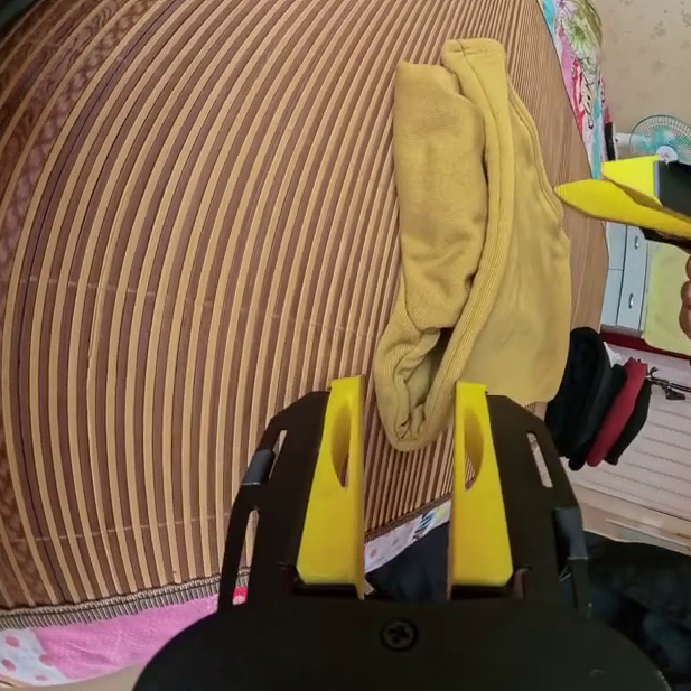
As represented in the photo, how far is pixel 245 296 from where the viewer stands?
0.467ft

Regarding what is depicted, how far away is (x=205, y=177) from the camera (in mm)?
120

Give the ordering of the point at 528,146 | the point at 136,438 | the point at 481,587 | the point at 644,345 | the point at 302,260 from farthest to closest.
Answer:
the point at 644,345
the point at 528,146
the point at 302,260
the point at 136,438
the point at 481,587

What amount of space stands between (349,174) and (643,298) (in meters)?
2.559

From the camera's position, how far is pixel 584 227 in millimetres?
684

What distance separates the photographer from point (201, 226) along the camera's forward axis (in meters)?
0.124

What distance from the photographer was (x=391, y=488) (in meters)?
0.227

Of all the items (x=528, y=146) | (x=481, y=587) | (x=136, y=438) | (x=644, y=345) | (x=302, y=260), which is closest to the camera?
(x=481, y=587)

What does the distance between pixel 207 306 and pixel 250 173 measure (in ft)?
0.203

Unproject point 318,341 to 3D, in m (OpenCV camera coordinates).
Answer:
(-0.015, -0.003, 0.172)

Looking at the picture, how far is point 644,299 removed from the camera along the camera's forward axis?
1590 mm

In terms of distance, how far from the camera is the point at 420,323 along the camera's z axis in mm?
190

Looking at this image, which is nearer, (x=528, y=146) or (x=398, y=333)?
(x=398, y=333)

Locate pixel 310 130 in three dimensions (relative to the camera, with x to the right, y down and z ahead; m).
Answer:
(-0.023, -0.110, 0.145)

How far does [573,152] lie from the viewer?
0.559 m

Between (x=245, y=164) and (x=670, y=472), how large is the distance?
3.205 meters

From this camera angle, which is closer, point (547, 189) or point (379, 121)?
point (379, 121)

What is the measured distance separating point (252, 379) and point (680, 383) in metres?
2.958

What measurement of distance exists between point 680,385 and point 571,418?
2.152 metres

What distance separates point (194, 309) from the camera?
0.129 meters

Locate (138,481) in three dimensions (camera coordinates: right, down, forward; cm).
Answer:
(-9.3, 5.4, 11.6)

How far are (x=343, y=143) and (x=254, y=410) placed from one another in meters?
0.148

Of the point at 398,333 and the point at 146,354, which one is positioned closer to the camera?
the point at 146,354
